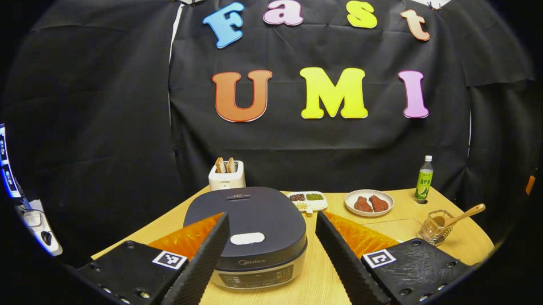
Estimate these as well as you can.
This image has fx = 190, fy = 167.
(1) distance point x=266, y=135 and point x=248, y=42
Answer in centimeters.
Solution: 57.7 cm
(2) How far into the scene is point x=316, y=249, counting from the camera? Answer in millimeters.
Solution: 403 mm
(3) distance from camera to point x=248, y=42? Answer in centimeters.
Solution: 79.2 cm
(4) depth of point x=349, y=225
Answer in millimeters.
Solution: 116 mm
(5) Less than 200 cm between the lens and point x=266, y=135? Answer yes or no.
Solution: yes
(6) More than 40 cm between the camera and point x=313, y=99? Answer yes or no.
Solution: yes
